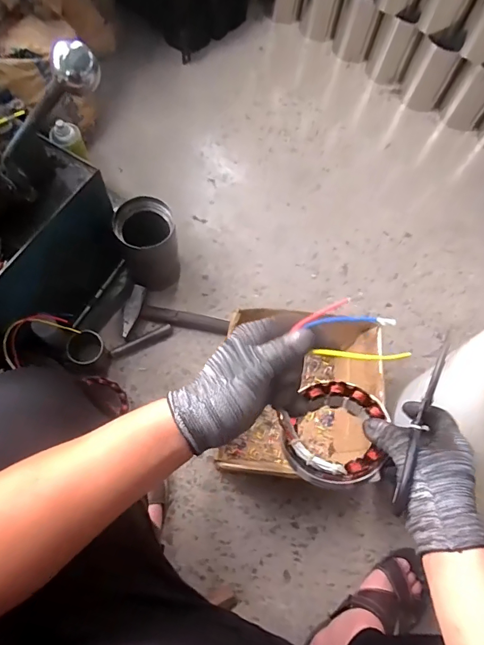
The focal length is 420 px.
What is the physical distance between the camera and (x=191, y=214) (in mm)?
1032

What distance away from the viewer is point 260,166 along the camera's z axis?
1.121 m

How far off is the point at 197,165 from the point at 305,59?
538 millimetres

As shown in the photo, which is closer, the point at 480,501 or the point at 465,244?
the point at 480,501

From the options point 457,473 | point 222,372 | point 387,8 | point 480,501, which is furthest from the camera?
point 387,8

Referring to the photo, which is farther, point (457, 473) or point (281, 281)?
point (281, 281)

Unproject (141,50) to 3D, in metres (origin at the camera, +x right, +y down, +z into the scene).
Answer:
(-0.285, -0.751, 1.258)

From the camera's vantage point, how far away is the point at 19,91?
0.974 metres

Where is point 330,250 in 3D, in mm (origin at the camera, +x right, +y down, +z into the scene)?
(209, -166, 1038)

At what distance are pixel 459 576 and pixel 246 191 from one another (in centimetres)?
93.4

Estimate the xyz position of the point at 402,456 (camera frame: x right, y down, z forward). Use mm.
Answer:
(152, 129, 391)

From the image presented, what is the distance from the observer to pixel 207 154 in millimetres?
1115

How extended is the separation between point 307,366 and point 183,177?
56.3 cm

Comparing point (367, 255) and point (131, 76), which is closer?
point (367, 255)

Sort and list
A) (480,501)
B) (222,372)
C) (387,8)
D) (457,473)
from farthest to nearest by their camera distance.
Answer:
(387,8)
(480,501)
(457,473)
(222,372)

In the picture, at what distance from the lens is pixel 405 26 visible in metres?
1.164

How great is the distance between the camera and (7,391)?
0.393 meters

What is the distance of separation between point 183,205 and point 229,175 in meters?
0.146

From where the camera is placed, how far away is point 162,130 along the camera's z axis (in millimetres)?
1142

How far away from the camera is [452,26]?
1.096 metres

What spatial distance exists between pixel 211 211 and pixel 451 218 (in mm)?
619

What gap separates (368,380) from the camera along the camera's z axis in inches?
30.58

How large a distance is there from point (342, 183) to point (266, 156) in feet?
0.755
